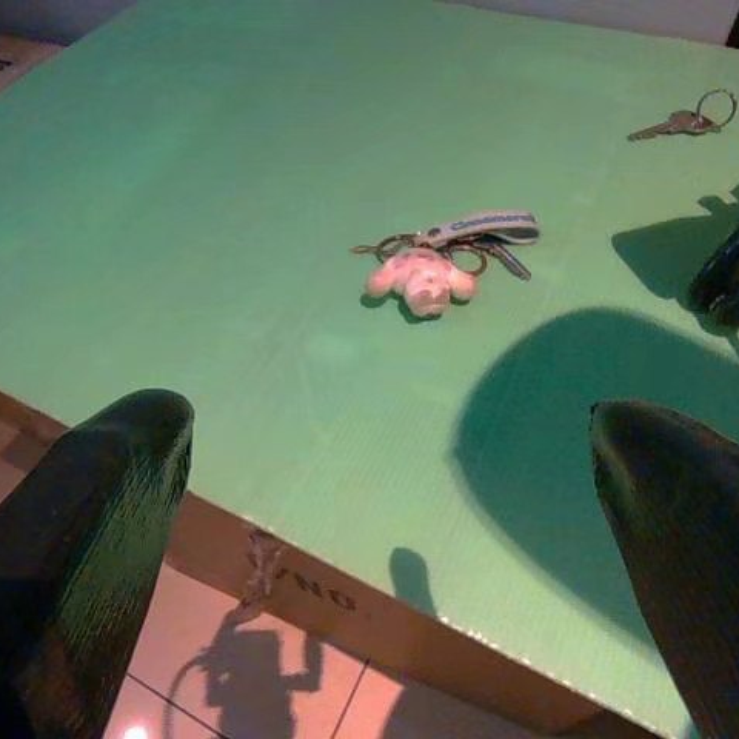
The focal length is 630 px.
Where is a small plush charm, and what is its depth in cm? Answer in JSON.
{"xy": [417, 273], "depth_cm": 30.9}
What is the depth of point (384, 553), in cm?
24.5
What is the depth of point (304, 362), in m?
0.301
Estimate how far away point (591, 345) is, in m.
0.298
